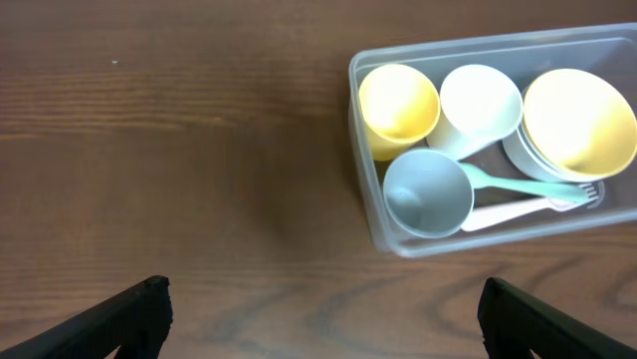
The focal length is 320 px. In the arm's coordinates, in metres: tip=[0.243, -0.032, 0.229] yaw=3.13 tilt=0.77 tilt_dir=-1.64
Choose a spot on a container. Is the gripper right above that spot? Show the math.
Container: pixel (593, 49)
Where the gripper would land: (304, 287)
Offset right in the picture ≈ 0.293 m
Offset up in the picture ≈ 0.238 m
Picture right, in the arm's axes = (cos(yaw), sin(yaw)) = (cos(3.13), sin(3.13)) = (-1.000, 0.012)
Picture up, in the arm's axes = (-sin(yaw), cos(yaw)) = (-0.012, -1.000)
Move = offset right * picture right + offset up * picture up = 0.293 * (-1.000, 0.012) + 0.238 * (-0.012, -1.000) = (-0.296, -0.234) m
New position = tip + move = (0.243, -0.032) + (-0.296, -0.234) = (-0.053, -0.266) m
Length of the move = sqrt((-0.296)^2 + (-0.234)^2) = 0.377 m
Lined up (within 0.02 m)? 0.377 >= 0.02, so no
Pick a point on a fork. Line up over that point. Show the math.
Fork: pixel (488, 215)
Where the gripper would land: (304, 287)
Offset right in the picture ≈ 0.194 m
Offset up in the picture ≈ 0.074 m
Picture right, in the arm's axes = (cos(yaw), sin(yaw)) = (cos(3.13), sin(3.13)) = (-1.000, 0.012)
Picture up, in the arm's axes = (-sin(yaw), cos(yaw)) = (-0.012, -1.000)
Move = offset right * picture right + offset up * picture up = 0.194 * (-1.000, 0.012) + 0.074 * (-0.012, -1.000) = (-0.195, -0.072) m
New position = tip + move = (0.243, -0.032) + (-0.195, -0.072) = (0.048, -0.104) m
Length of the move = sqrt((-0.195)^2 + (-0.072)^2) = 0.208 m
Lined up already (within 0.02 m)? 0.208 >= 0.02, so no
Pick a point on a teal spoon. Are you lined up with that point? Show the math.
Teal spoon: pixel (562, 190)
Where the gripper would land: (304, 287)
Offset right in the picture ≈ 0.276 m
Offset up in the picture ≈ 0.101 m
Picture right, in the arm's axes = (cos(yaw), sin(yaw)) = (cos(3.13), sin(3.13)) = (-1.000, 0.012)
Picture up, in the arm's axes = (-sin(yaw), cos(yaw)) = (-0.012, -1.000)
Move = offset right * picture right + offset up * picture up = 0.276 * (-1.000, 0.012) + 0.101 * (-0.012, -1.000) = (-0.277, -0.098) m
New position = tip + move = (0.243, -0.032) + (-0.277, -0.098) = (-0.034, -0.130) m
Length of the move = sqrt((-0.277)^2 + (-0.098)^2) = 0.294 m
Lined up (within 0.02 m)? 0.294 >= 0.02, so no
